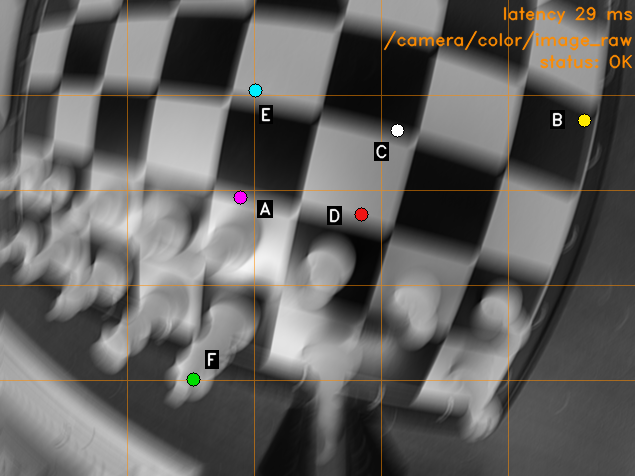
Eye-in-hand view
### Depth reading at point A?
In camera coordinates, point A has a depth of 11.2 cm.

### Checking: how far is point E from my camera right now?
The camera's distance to point E comes out to 10.3 cm.

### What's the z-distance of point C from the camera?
The scene depth at point C is 10.0 cm.

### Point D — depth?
Seen from the camera, point D lies at a depth of 10.8 cm.

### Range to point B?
Along the camera's viewing axis, point B is 8.9 cm out.

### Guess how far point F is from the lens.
Point F lies at roughly 8.6 cm from the camera.

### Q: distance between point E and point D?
The Euclidean distance from point E to point D measures 5.4 cm.

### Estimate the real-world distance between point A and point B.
The Euclidean distance from point A to point B measures 12.6 cm.

